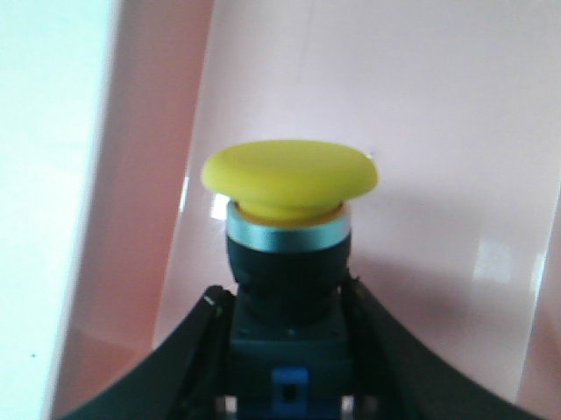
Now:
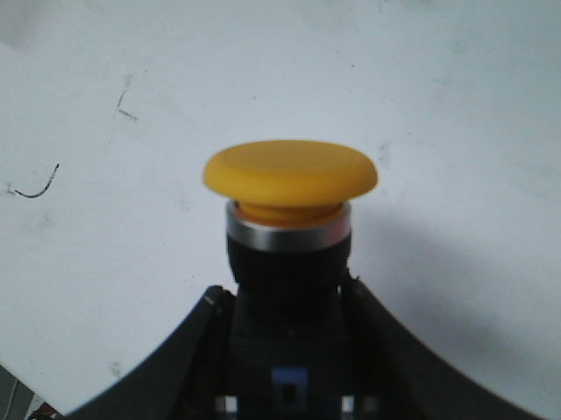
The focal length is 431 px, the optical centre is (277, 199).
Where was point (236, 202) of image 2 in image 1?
moved
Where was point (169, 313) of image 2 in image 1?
out of view
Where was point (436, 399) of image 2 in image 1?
on the gripper
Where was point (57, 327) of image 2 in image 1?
out of view
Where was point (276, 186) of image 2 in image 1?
moved
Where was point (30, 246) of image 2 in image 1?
out of view
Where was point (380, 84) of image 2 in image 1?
out of view
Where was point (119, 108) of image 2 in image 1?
out of view
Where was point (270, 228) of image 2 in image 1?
moved
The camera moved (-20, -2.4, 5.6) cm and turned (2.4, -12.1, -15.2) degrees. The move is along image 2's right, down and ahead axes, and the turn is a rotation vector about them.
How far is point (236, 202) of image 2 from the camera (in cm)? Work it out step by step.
Same point in image 1: it moved, so can't triangulate
Depth ≈ 9.8 cm
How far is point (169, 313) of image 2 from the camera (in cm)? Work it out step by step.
Same point in image 1: out of view, so can't triangulate
Depth ≈ 28.2 cm
